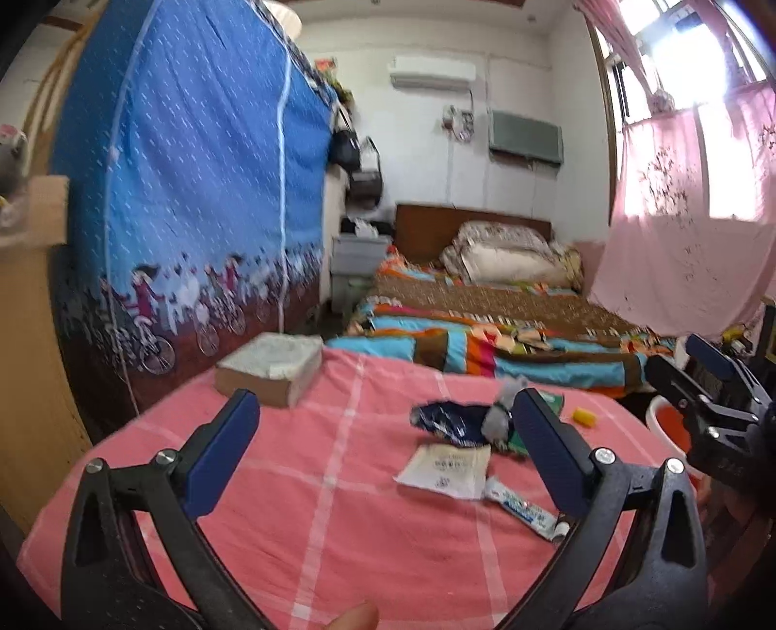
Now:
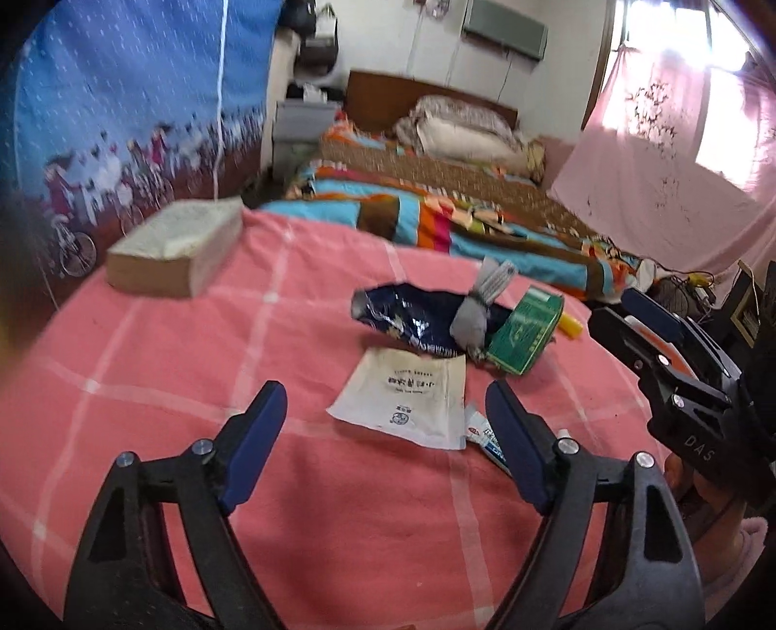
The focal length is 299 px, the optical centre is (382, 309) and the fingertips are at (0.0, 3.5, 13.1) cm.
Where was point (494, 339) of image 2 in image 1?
[514, 434]
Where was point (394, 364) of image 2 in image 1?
[439, 453]
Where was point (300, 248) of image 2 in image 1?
[370, 378]
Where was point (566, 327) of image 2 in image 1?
[583, 420]
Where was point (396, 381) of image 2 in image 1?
[440, 463]
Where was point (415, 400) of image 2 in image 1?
[453, 474]
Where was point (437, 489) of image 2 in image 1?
[466, 529]
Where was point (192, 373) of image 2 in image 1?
[294, 454]
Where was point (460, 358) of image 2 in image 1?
[487, 447]
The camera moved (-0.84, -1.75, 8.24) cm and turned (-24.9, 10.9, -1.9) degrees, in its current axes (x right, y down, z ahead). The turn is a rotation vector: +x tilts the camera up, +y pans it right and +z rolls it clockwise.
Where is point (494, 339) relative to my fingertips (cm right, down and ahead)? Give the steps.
In image 1: (514, 434)
Lens distortion: too large to triangulate
Depth by eye ≈ 18.7 cm
Right of the camera ≈ 7.4 cm
Down from the camera ≈ 2.0 cm
Offset = (right, down, depth) - fingertips = (7.4, 2.0, 18.7) - (0.0, 3.5, 13.1) = (7.4, -1.5, 5.6) cm
If I closed now, would that point be between the fingertips? no
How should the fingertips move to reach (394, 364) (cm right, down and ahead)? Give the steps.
In image 1: (439, 453)
Lens distortion: too large to triangulate
Depth by eye ≈ 16.7 cm
Right of the camera = (x - centre x) × depth / focal length = (394 - 382) × 16.7 / 299 = 0.7 cm
Down from the camera = (y - centre y) × depth / focal length = (364 - 309) × 16.7 / 299 = 3.1 cm
Offset = (right, down, depth) - fingertips = (0.7, 3.1, 16.7) - (0.0, 3.5, 13.1) = (0.7, -0.4, 3.6) cm
If I closed now, would that point be between the fingertips? no
